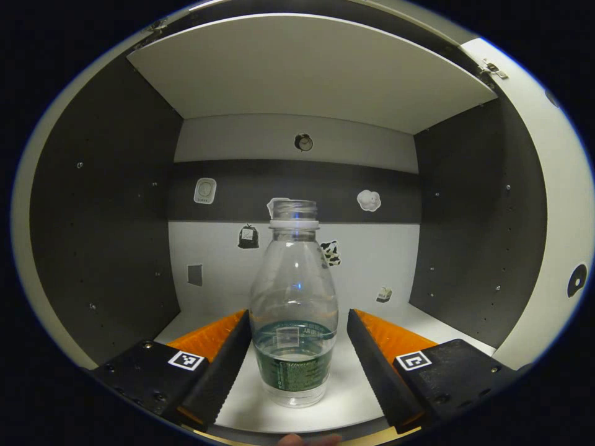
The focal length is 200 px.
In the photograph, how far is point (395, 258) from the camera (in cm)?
37.0

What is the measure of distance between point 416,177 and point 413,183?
1.9cm

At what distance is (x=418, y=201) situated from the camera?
1.214ft

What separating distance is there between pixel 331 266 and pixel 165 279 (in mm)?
305

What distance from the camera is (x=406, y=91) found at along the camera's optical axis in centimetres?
20.7

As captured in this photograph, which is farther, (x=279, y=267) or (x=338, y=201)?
(x=338, y=201)

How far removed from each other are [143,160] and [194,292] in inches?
10.77

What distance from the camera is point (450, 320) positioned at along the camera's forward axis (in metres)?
0.240

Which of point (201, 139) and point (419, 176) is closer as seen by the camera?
point (201, 139)

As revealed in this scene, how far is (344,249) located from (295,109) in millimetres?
313

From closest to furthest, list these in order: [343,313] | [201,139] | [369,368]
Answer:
[369,368]
[201,139]
[343,313]

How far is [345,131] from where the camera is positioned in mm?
345

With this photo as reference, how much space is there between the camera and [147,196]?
9.26 inches

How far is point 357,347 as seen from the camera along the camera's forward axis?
11.3 centimetres

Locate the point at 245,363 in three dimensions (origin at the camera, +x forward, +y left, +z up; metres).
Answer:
(0.204, 0.074, -0.222)

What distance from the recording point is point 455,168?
258mm

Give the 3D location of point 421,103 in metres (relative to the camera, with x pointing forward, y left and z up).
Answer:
(0.230, -0.211, 0.235)

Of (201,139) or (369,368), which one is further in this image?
(201,139)

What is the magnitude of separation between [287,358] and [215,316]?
11.34 inches

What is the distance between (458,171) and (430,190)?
9.1 centimetres

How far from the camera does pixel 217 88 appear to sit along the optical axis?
0.223m

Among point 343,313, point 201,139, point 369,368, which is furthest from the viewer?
point 343,313

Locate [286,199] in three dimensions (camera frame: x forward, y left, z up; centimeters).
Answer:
(33.2, 1.9, 4.5)
